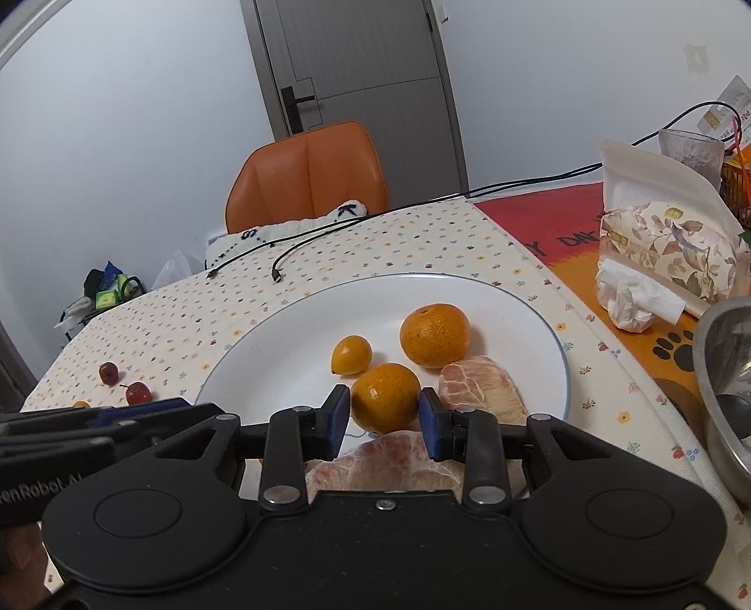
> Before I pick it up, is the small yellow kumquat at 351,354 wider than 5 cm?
no
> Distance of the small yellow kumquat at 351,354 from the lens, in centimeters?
21.8
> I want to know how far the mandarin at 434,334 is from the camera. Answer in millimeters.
196
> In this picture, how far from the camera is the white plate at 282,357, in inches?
9.3
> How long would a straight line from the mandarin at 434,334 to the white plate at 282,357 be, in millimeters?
109
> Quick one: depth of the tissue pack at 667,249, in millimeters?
202
